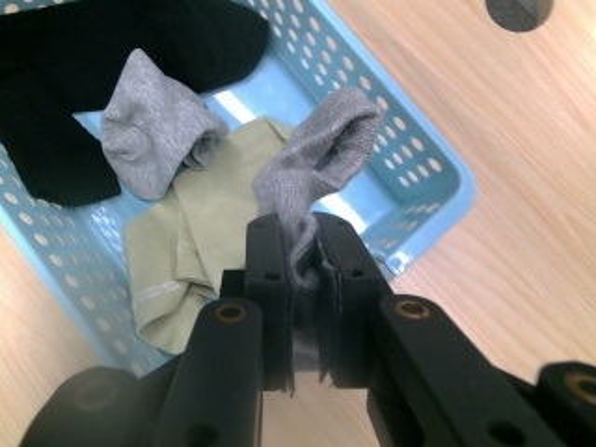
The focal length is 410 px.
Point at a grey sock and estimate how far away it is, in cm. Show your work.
Pixel: (162, 133)
Edges: (110, 100), (196, 169)
Apparent size = √((196 - 110)² + (169 - 100)²) = 110 px
Real size ≈ 7.4 cm
Distance from the camera = focal length · real size / apparent size = 410 · 7.4 / 110 = 27.6 cm
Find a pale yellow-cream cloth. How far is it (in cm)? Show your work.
Pixel: (185, 237)
Edges: (134, 316), (275, 121)
Apparent size = √((275 - 134)² + (316 - 121)²) = 241 px
Real size ≈ 16.2 cm
Distance from the camera = focal length · real size / apparent size = 410 · 16.2 / 241 = 27.6 cm
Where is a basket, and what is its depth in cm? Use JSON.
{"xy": [75, 248], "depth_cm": 25.4}
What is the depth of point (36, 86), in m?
0.29
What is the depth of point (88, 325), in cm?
21.0
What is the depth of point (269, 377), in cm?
8.0
